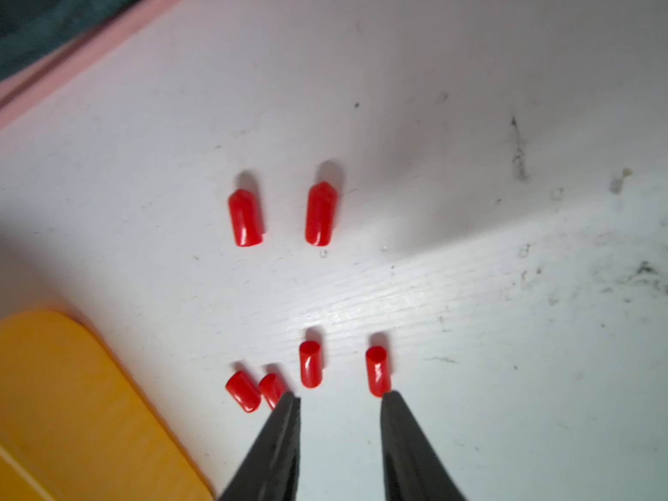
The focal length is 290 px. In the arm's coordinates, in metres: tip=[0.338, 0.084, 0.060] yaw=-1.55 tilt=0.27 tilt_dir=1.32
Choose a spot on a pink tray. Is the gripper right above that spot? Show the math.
Pink tray: pixel (69, 61)
Spot straight below the gripper: (363, 314)
Gap right in the image ≈ -0.136 m
Gap up in the image ≈ 0.103 m
Image right, in the arm's axes = (cos(yaw), sin(yaw)) = (cos(-1.55), sin(-1.55)) = (0.021, -1.000)
Image up, in the arm's axes = (-sin(yaw), cos(yaw)) = (1.000, 0.021)
Move = gap right * image right + gap up * image up = -0.136 * (0.021, -1.000) + 0.103 * (1.000, 0.021) = (0.100, 0.138) m
Target = tip + move = (0.338, 0.084) + (0.100, 0.138) = (0.438, 0.222) m
Length of the move = sqrt(0.100^2 + 0.138^2) = 0.170 m
Lined up (within 0.02 m)? 0.170 >= 0.02, so no
